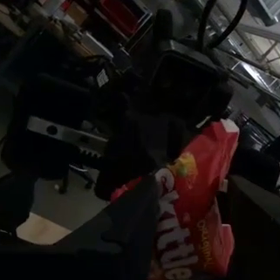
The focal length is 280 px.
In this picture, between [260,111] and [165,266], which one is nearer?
[165,266]

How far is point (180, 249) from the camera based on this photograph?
100mm

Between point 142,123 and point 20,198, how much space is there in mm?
436

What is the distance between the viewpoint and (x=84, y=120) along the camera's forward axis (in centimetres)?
20.0

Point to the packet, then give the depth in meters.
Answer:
(187,216), 0.101 meters

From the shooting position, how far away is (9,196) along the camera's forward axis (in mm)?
537

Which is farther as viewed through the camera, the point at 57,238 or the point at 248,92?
the point at 248,92

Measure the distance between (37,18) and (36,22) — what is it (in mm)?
31

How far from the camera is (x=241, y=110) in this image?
5.06 metres

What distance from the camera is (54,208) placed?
7.839 ft

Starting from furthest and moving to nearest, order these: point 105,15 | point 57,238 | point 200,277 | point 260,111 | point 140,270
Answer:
point 260,111
point 105,15
point 57,238
point 200,277
point 140,270

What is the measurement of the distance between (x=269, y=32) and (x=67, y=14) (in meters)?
3.13

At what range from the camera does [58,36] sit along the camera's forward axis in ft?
8.06

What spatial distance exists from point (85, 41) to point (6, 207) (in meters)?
2.27

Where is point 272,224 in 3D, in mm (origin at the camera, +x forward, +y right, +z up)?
(67, 33, -21)

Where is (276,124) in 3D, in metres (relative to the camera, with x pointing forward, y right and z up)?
(4.910, 2.479, 0.286)

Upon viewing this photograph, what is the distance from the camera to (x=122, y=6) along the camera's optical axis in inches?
162.42

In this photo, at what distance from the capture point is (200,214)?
10.0 centimetres
